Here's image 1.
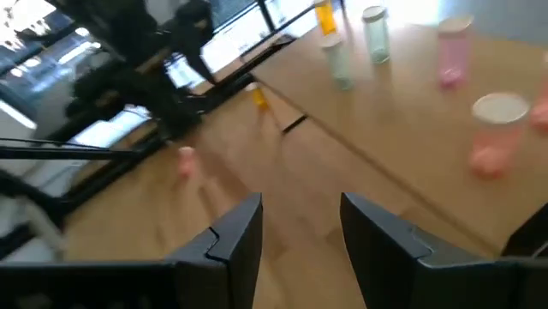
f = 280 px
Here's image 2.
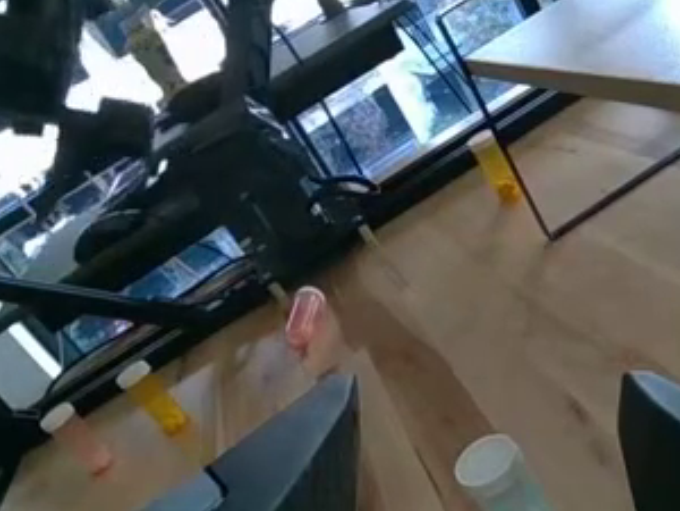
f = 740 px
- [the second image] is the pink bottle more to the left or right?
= left
